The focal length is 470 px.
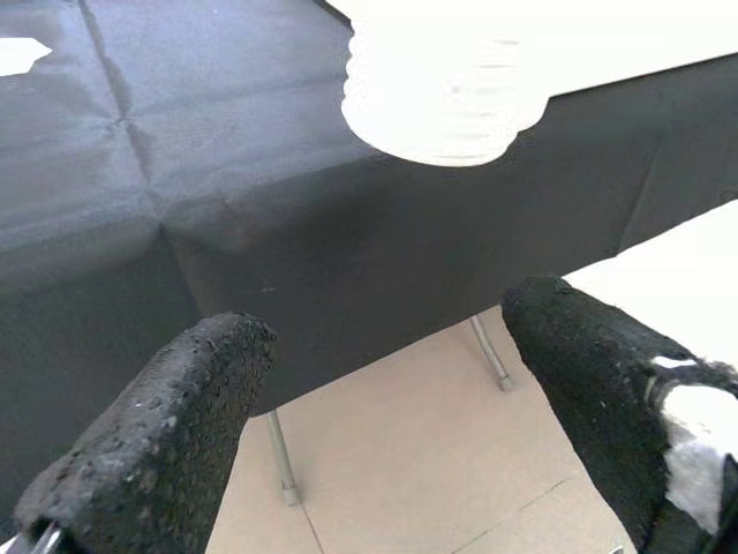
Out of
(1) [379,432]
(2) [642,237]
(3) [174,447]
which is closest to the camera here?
(3) [174,447]

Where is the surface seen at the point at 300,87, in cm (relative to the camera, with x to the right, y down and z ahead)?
(-3.4, -9.3, 22.1)

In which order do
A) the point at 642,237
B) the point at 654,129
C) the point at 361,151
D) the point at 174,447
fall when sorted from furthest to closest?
the point at 642,237 → the point at 654,129 → the point at 361,151 → the point at 174,447

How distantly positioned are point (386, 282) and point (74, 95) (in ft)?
0.546

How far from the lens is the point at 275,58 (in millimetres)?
243

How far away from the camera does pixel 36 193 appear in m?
0.162

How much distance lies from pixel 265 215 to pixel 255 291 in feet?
0.097

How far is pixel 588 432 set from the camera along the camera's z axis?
73 mm

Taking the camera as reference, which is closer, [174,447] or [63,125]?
[174,447]

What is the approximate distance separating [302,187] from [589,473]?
5.14 inches

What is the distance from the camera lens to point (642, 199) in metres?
0.258

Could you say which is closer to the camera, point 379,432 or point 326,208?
point 326,208

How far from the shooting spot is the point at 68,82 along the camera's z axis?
8.68 inches

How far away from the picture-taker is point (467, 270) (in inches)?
8.75

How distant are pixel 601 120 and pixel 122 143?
0.674 feet

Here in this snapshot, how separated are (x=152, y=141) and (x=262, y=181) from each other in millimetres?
55

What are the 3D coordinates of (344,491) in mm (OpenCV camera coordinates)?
(-46, 342, 775)

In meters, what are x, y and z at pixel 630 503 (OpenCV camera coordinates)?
(0.036, 0.031, 0.065)

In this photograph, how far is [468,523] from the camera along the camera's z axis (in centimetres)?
75.2

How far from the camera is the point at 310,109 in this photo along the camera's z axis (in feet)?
0.674

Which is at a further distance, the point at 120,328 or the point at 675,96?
the point at 675,96

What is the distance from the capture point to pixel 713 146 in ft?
0.844

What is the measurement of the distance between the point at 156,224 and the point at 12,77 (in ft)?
0.469
